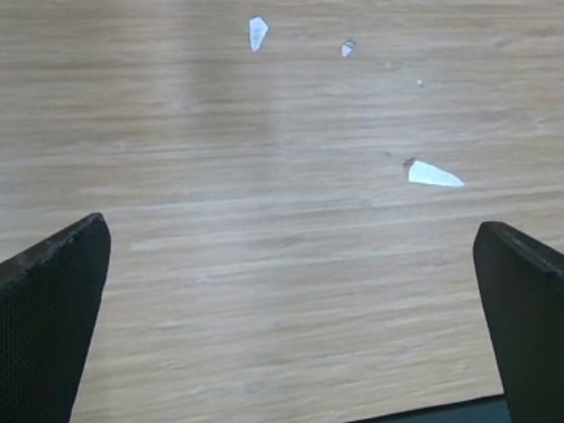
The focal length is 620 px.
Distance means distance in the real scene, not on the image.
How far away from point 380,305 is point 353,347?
0.03m

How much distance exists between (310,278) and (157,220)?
88 millimetres

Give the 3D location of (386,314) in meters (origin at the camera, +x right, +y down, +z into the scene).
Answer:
(0.060, 0.058, 0.353)

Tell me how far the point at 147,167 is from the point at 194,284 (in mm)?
66

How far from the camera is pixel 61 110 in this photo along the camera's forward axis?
0.29m

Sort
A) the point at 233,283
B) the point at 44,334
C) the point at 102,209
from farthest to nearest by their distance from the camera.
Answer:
the point at 233,283 > the point at 102,209 > the point at 44,334

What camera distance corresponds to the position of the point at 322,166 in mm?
322

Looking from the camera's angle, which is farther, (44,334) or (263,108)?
(263,108)

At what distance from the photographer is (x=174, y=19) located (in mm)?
287

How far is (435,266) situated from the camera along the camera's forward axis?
0.35 meters

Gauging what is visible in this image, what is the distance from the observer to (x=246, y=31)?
0.30m

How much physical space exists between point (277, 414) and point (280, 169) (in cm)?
13.9

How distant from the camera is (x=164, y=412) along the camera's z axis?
1.108 feet

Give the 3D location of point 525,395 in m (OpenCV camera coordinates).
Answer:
(0.047, 0.035, 0.119)

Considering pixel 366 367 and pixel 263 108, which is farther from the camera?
pixel 366 367

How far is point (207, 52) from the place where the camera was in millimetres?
294

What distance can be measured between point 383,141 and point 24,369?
24.9 centimetres

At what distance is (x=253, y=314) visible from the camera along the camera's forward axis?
0.34m

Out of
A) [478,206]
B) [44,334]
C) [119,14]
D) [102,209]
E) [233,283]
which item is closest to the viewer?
[44,334]

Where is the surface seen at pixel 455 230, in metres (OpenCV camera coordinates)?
(0.099, 0.010, 0.349)

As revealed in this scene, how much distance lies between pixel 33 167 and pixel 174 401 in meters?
0.14

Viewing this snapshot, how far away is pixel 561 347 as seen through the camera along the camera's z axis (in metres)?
0.10
